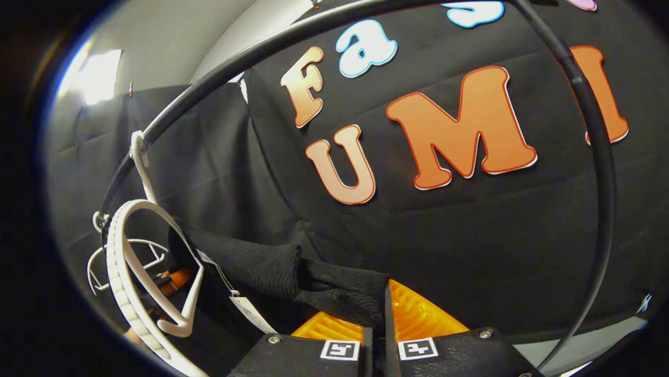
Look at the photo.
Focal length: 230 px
[INFO] depth reading for the black rail near column 343, row 16 (m): 0.12
[INFO] the black rail near column 343, row 16 ↔ the point at column 301, row 186 distance (m): 0.98
[INFO] depth at the point at column 389, row 216 (m): 0.79
[INFO] camera-to-point at column 301, row 186 distance (m): 1.07
[INFO] the point at column 266, row 118 depth value (m): 1.17
[INFO] Euclidean the point at column 378, row 210–the point at column 223, row 145 (m): 0.95
[INFO] the point at column 491, row 115 depth (m): 0.46
[INFO] the point at column 550, row 139 z distance from camera (m): 0.36
